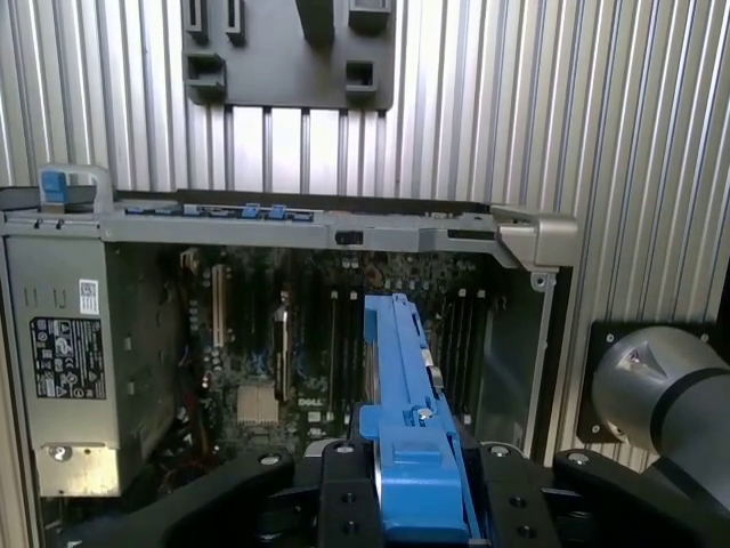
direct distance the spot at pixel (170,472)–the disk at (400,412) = 42cm
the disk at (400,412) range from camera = 13cm
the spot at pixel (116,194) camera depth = 46cm
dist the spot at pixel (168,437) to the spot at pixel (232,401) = 7cm
